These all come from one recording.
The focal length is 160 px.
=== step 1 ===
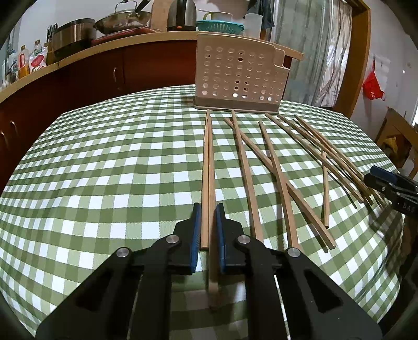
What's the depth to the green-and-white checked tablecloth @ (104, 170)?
Roughly 6.2 in.

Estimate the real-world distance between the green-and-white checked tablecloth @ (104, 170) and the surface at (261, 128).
About 9.0 in.

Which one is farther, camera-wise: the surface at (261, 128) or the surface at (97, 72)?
The surface at (97, 72) is further away.

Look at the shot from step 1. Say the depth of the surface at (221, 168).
Approximately 6.8 in.

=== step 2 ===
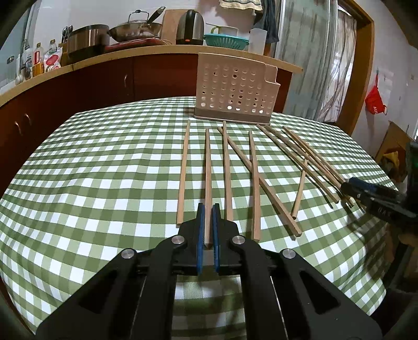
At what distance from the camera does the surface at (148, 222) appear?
It's about 5.5 in away.

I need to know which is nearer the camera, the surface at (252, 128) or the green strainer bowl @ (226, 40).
The closer one is the surface at (252, 128).

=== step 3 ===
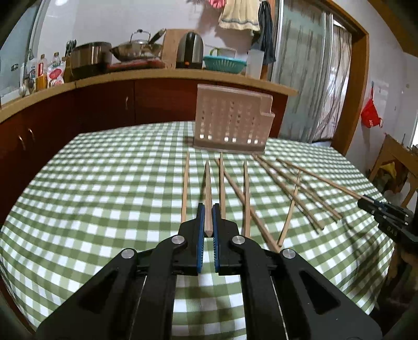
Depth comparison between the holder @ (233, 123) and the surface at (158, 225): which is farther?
Probably the holder @ (233, 123).

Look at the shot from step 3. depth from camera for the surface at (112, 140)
Looks like 14.7 in.

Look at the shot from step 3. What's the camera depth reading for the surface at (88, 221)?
Around 6.5 in.

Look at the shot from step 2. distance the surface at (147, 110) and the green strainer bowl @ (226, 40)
Looks like 28.3 in.

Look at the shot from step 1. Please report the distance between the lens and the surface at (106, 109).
Somewhere near 11.4 in.

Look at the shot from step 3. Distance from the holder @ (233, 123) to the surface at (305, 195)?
About 8.4 in.

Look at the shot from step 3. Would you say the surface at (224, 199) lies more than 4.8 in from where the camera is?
Yes

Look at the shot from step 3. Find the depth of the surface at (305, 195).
Looks like 10.6 in.

